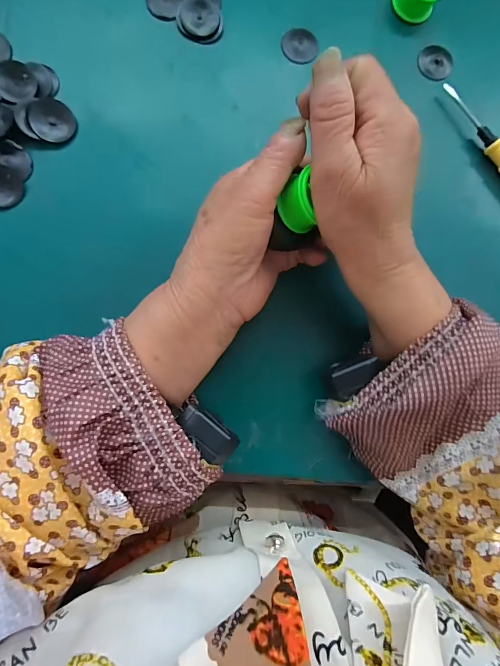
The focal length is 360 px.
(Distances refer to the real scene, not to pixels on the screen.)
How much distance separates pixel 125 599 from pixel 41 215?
0.239 meters

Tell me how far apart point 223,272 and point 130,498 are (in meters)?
0.123

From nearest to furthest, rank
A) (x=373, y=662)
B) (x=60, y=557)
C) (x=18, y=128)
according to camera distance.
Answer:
(x=373, y=662)
(x=60, y=557)
(x=18, y=128)

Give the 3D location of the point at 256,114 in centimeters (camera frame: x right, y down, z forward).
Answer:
(0.5, -16.1, 26.6)

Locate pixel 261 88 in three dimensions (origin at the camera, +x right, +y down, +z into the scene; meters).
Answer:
(0.009, -0.182, 0.268)

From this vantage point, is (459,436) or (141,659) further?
(459,436)

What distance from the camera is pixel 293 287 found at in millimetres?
276

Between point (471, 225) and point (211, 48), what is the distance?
0.836 feet

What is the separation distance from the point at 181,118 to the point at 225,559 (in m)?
0.286

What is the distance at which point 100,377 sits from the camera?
18.0cm

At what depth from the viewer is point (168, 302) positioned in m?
0.193

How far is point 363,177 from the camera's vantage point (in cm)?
17.3

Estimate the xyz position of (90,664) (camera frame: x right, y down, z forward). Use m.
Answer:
(-0.061, 0.126, 0.138)

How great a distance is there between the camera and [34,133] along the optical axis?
246 millimetres

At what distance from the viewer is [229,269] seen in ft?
0.626

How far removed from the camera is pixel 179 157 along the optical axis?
0.869ft

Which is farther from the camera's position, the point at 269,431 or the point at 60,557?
the point at 269,431

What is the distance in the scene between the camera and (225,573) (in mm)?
178

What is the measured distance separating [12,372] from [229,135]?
0.212 meters

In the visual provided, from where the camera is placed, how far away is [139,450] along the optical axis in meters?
0.176

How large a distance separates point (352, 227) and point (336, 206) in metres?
0.013

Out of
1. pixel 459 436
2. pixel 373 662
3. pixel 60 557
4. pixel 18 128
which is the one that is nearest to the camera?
pixel 373 662

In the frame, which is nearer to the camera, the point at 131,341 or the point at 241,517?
the point at 131,341
